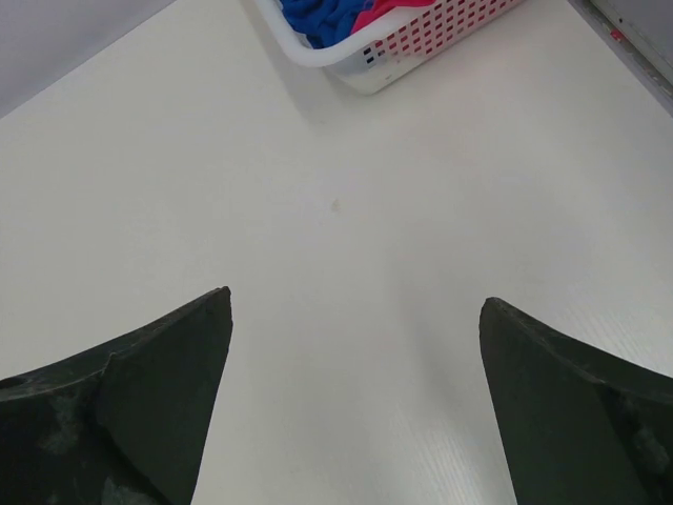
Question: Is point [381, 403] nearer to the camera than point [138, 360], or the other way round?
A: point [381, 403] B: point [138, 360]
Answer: B

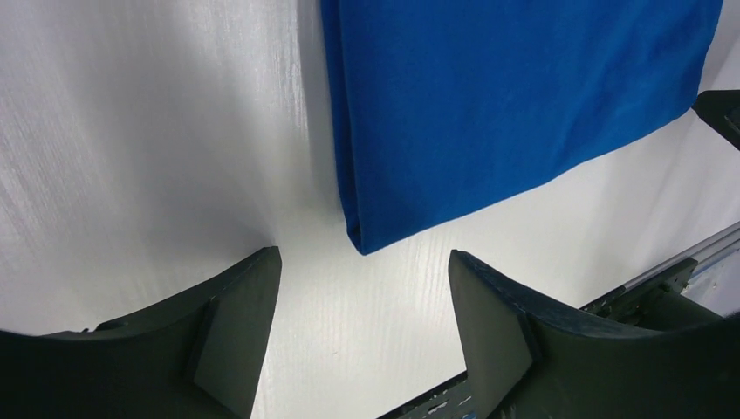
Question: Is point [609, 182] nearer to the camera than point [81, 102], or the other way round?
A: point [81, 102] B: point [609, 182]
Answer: A

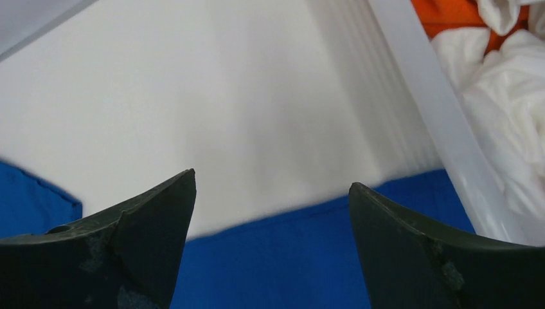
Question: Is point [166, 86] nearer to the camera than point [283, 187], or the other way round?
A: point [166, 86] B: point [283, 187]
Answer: B

